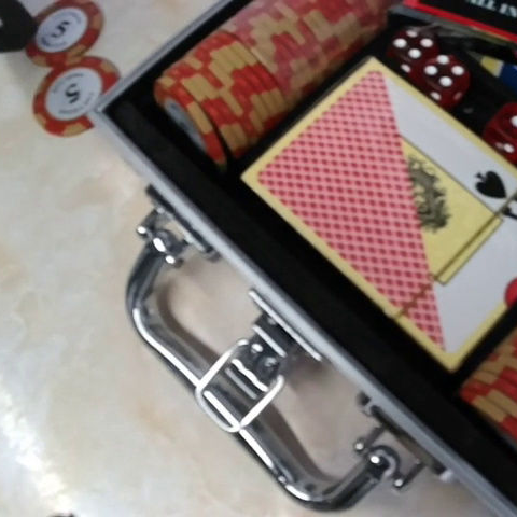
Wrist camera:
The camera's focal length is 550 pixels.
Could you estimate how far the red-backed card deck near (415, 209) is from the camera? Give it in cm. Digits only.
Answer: 17
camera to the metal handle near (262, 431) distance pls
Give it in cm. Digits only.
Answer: 17
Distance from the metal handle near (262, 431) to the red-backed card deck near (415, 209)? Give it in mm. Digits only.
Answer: 84
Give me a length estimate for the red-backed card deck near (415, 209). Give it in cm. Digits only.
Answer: 9
